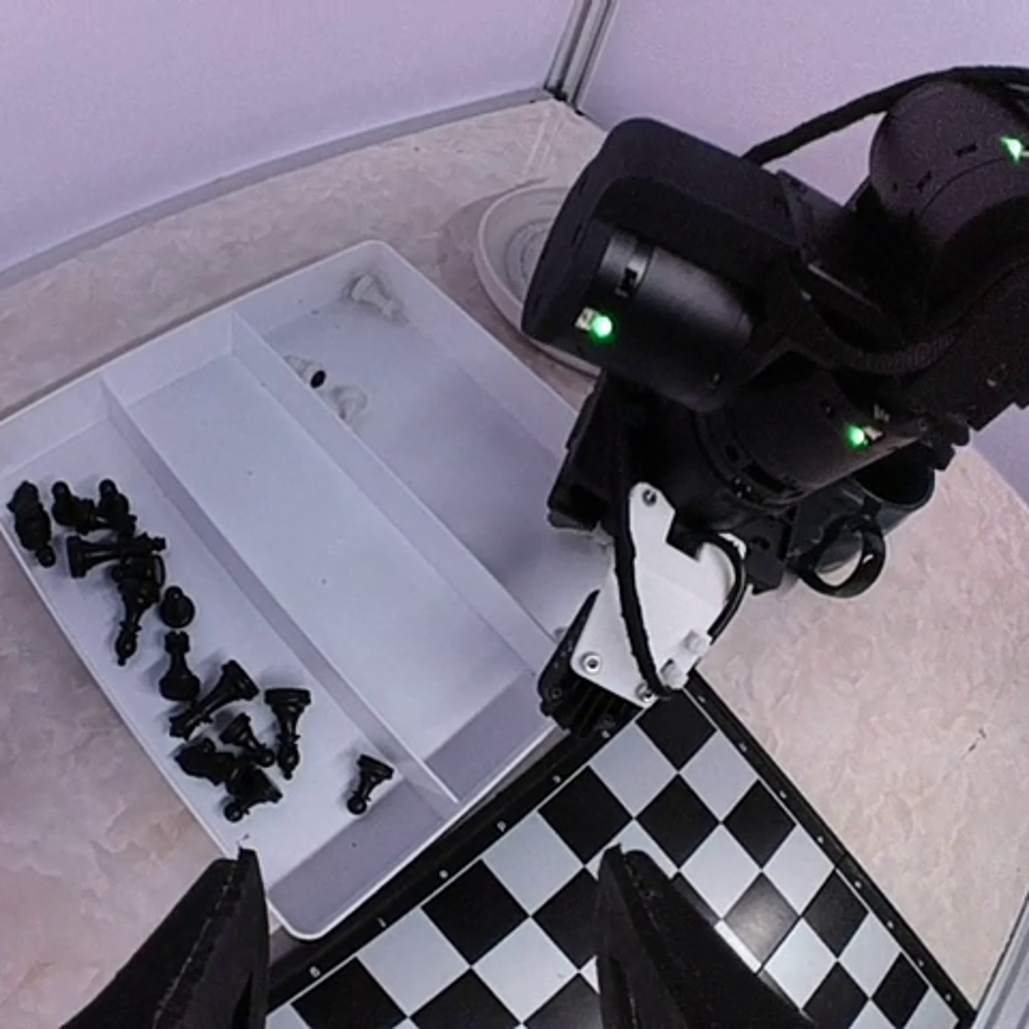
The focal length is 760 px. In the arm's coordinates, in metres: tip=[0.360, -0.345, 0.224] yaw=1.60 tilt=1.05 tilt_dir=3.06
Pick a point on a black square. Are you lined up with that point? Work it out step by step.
Black square: at (476, 912)
Spot straight below the gripper: (329, 932)
Gap right in the image: about 0.057 m
Gap up in the image: about 0.008 m
Image right, in the arm's axes = (cos(yaw), sin(yaw)) = (cos(1.60), sin(1.60)) = (-0.029, 1.000)
Image up, in the arm's axes = (-sin(yaw), cos(yaw)) = (-1.000, -0.029)
Move = gap right * image right + gap up * image up = 0.057 * (-0.029, 1.000) + 0.008 * (-1.000, -0.029) = (-0.010, 0.057) m
Goal = tip + move = (0.360, -0.345) + (-0.010, 0.057) = (0.350, -0.288) m
Length of the move = sqrt((-0.010)^2 + 0.057^2) = 0.058 m
Lined up (within 0.02 m)? 0.058 >= 0.02, so no
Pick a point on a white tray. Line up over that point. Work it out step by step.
White tray: at (371, 558)
Spot straight below the gripper: (329, 932)
Gap right in the image: about 0.015 m
Gap up in the image: about 0.171 m
Image right, in the arm's axes = (cos(yaw), sin(yaw)) = (cos(1.60), sin(1.60)) = (-0.029, 1.000)
Image up, in the arm's axes = (-sin(yaw), cos(yaw)) = (-1.000, -0.029)
Move = gap right * image right + gap up * image up = 0.015 * (-0.029, 1.000) + 0.171 * (-1.000, -0.029) = (-0.171, 0.010) m
Goal = tip + move = (0.360, -0.345) + (-0.171, 0.010) = (0.189, -0.335) m
Length of the move = sqrt((-0.171)^2 + 0.010^2) = 0.171 m
Lined up before moving (within 0.02 m)? 0.171 >= 0.02, so no
